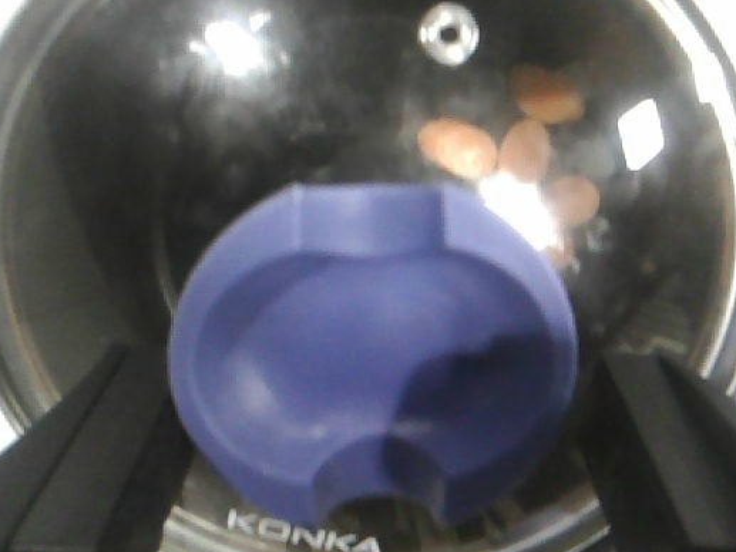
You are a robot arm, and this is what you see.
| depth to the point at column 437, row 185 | 234 mm |
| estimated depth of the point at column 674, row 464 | 84 mm |
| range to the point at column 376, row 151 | 235 mm |
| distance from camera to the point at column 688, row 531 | 76 mm |
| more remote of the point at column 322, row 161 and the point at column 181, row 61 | the point at column 322, row 161 |
